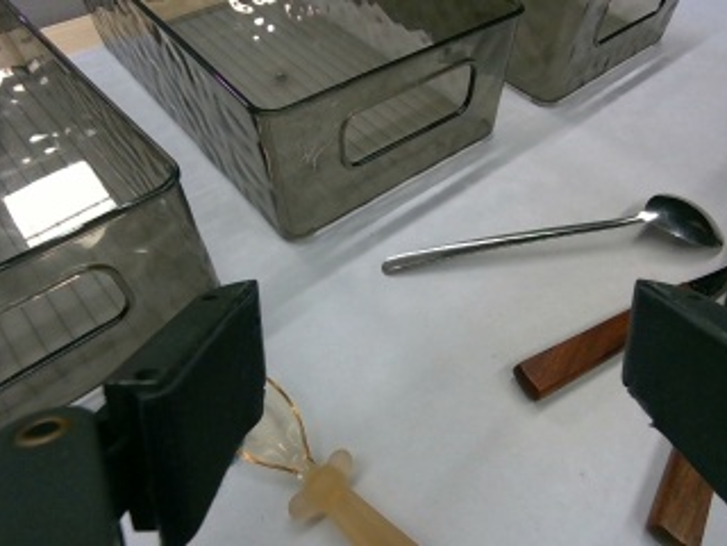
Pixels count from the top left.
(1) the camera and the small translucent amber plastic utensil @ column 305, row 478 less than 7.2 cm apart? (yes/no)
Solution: no
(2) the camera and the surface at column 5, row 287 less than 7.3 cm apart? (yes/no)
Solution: no
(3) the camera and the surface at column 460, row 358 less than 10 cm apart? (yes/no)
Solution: no
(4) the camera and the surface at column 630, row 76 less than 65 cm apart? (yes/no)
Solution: yes
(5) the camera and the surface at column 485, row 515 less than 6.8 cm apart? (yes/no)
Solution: no
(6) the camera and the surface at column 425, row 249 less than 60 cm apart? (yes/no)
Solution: yes
